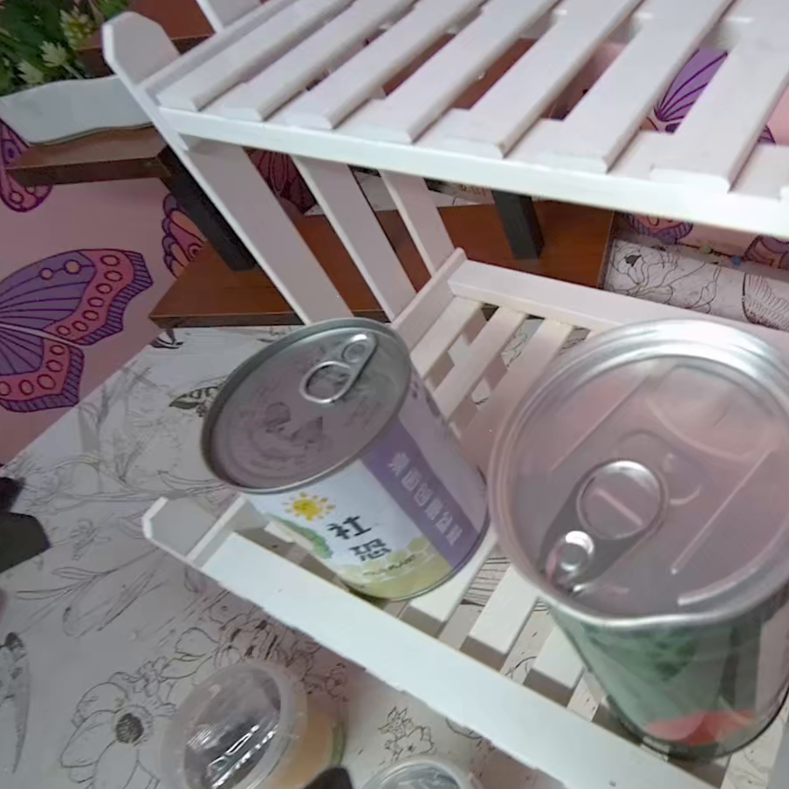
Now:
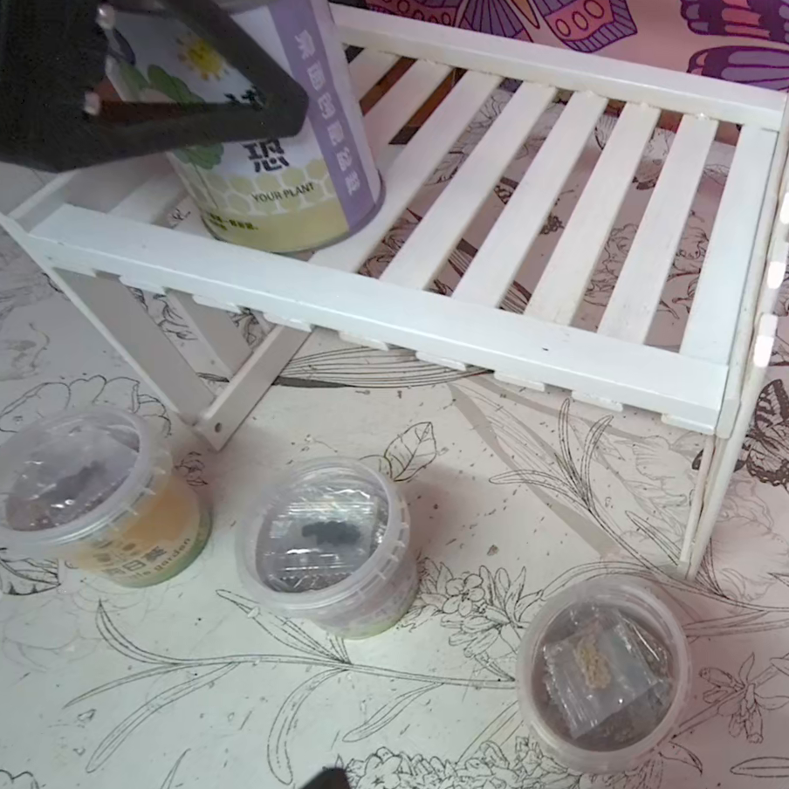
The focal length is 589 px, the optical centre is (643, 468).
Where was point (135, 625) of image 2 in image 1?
out of view
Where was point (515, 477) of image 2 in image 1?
hidden
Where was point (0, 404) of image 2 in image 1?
[213, 593]
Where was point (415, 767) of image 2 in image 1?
out of view
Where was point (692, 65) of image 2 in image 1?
out of view
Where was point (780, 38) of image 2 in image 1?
out of view
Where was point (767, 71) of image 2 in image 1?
out of view
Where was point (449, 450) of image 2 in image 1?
hidden
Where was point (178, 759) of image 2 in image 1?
out of view
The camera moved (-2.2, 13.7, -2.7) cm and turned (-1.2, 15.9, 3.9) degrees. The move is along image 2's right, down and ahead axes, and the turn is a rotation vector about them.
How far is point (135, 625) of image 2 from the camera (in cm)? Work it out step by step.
In image 1: out of view, so can't triangulate
Depth by eye ≈ 29.5 cm
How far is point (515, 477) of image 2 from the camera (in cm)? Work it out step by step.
In image 1: hidden, so can't triangulate
Depth by eye ≈ 35.0 cm
